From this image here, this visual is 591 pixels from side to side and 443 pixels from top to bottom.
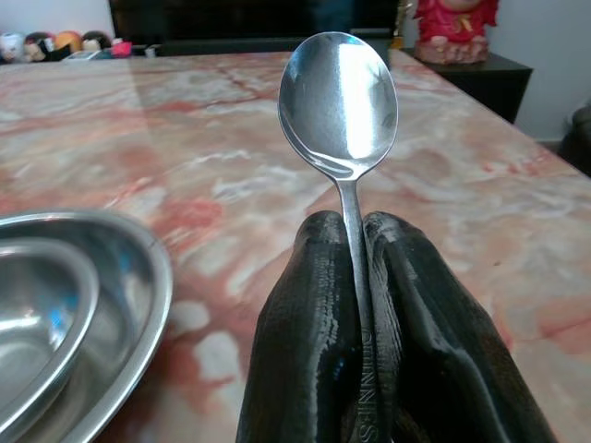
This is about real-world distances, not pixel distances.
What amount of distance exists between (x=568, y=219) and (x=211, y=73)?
602 mm

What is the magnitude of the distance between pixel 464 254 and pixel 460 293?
0.208m

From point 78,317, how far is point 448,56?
1545mm

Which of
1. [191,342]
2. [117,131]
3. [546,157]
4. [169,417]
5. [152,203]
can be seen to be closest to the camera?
[169,417]

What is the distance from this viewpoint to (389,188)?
32.4cm

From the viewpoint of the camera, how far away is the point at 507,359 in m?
0.058

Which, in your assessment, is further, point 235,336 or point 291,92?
point 235,336

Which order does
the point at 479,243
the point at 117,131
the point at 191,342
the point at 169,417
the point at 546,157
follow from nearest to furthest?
the point at 169,417 → the point at 191,342 → the point at 479,243 → the point at 546,157 → the point at 117,131

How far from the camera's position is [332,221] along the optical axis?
3.51 inches

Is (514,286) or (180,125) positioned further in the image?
(180,125)

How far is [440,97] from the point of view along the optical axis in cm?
53.3

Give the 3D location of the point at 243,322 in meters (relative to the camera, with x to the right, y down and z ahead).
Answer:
(-0.029, 0.060, 0.209)

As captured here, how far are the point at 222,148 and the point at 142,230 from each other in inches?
8.39

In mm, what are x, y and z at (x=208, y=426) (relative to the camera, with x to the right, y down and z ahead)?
(-38, 93, 162)

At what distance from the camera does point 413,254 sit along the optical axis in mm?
71

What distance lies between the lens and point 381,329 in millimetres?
69

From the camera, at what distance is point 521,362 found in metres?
0.184

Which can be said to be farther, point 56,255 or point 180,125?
point 180,125

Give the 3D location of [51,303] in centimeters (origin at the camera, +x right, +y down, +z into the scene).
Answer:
(-12.2, 4.4, 18.6)

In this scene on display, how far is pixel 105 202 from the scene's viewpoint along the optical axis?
317mm

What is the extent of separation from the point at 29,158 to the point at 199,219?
0.242 metres

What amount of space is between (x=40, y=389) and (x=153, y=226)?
6.46 inches

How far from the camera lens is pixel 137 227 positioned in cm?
20.9
